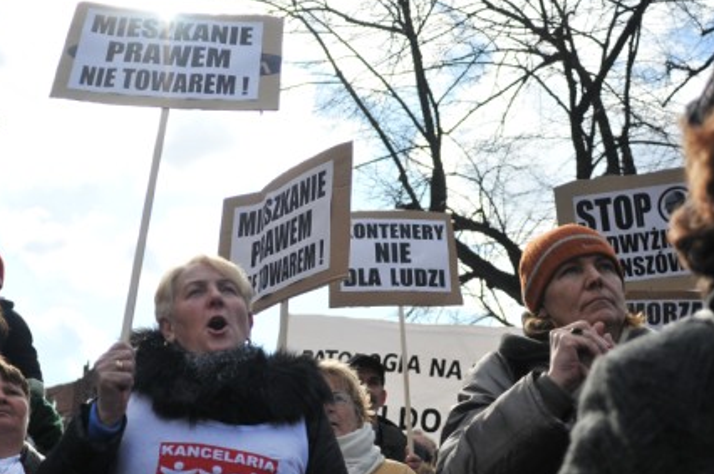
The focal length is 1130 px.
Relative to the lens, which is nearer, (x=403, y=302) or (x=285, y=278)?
(x=285, y=278)

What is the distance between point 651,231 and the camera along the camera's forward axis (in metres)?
6.83

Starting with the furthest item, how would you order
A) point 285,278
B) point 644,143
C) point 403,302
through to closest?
point 644,143 > point 403,302 > point 285,278

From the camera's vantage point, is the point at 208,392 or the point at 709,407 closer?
the point at 709,407

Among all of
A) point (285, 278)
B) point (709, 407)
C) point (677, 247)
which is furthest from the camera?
point (285, 278)

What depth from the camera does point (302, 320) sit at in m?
9.61

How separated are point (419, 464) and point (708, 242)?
470cm

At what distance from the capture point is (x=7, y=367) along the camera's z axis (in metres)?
3.96

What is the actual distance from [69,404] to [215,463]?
44903 millimetres

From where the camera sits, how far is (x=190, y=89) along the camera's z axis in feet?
17.5

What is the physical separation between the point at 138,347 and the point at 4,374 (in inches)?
47.8

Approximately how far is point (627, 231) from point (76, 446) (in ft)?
16.0

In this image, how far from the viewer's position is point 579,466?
1134 millimetres

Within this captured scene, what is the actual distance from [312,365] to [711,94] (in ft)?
6.00

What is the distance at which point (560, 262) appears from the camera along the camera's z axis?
291 centimetres

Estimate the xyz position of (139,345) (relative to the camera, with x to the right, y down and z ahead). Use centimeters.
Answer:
(-57, 29, 295)

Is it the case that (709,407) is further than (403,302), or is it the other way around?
(403,302)

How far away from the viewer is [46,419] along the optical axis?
471 centimetres

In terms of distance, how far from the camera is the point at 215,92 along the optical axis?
538cm

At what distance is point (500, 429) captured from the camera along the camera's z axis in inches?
90.9

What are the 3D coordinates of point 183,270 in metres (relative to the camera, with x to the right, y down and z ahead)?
(-0.50, 0.10, 3.28)

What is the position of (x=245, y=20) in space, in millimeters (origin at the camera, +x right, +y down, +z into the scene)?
(-565, -1094, 5735)

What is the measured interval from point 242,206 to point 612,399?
230 inches
